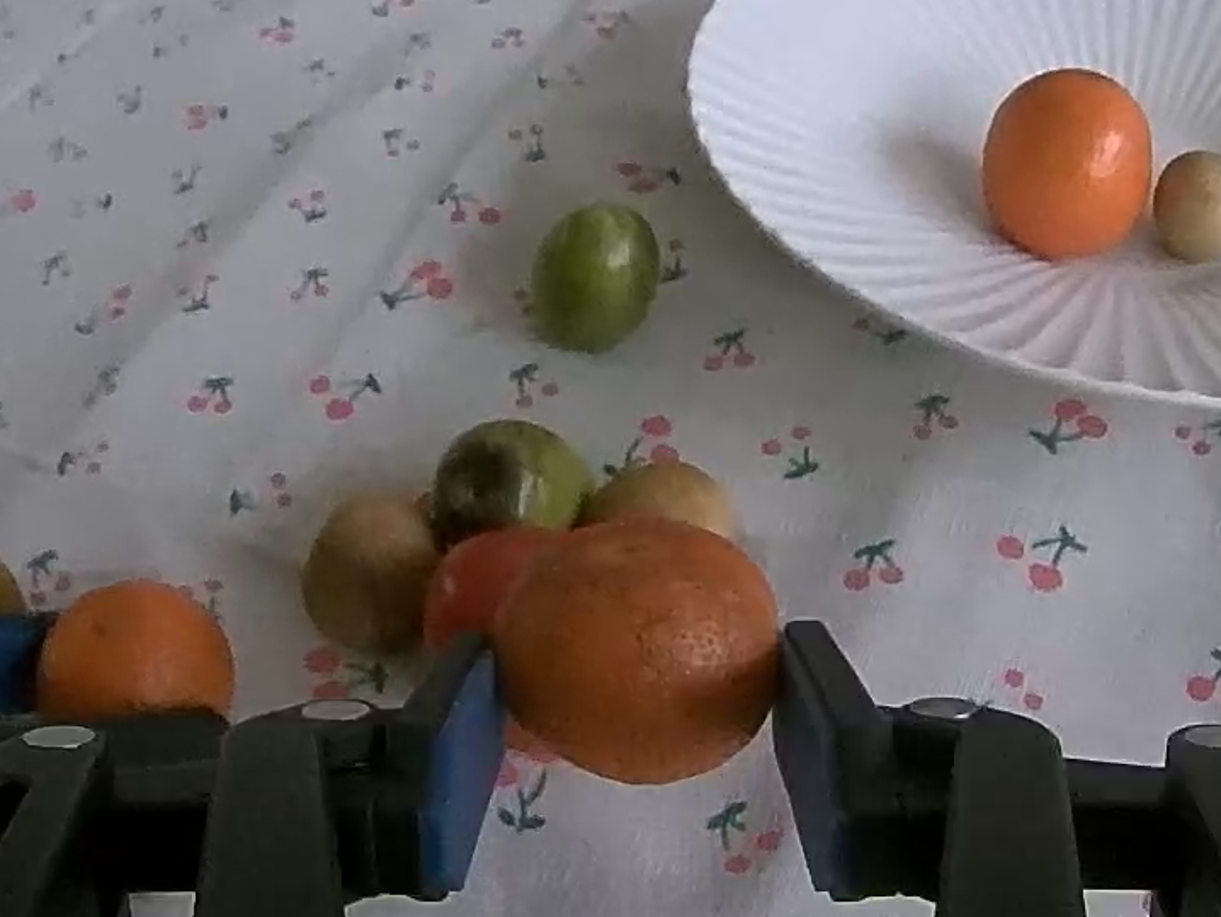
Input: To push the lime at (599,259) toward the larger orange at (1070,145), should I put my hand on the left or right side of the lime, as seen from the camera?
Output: left
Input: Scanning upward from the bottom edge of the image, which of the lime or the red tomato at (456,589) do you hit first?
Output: the red tomato
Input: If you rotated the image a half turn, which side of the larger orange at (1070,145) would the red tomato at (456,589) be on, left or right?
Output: right
